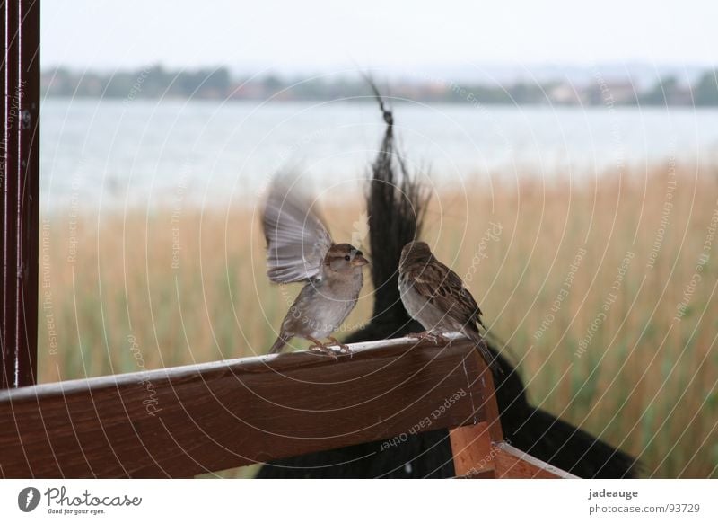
How much farther the black bushy tuft seen at [394, 322] is than the sparrow seen at [309, 266] from the camera: 0.25 m.
From the viewpoint of this photo, point [607, 271] is 1.67 m away.
Looking through the camera, point [682, 88] is about 1.67 m away.
